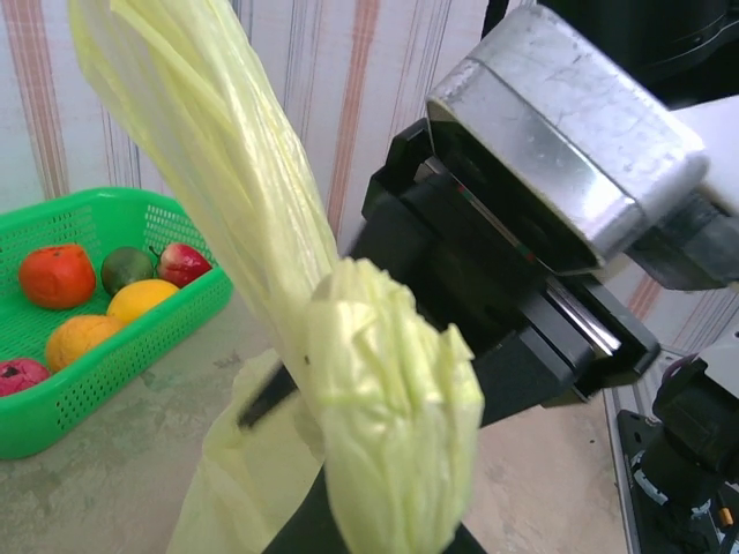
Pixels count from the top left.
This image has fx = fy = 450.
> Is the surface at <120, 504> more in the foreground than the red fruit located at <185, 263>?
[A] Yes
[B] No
[A] Yes
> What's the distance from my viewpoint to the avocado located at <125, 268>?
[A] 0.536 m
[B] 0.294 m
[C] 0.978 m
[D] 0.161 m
[A] 0.536 m
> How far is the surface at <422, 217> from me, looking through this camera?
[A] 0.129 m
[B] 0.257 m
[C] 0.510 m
[A] 0.129 m
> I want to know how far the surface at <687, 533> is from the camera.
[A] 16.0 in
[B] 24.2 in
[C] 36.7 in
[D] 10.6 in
[A] 16.0 in
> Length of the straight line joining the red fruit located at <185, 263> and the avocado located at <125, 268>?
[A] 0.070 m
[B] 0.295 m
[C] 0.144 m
[A] 0.070 m
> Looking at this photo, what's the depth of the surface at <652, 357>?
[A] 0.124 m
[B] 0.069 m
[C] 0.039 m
[A] 0.124 m
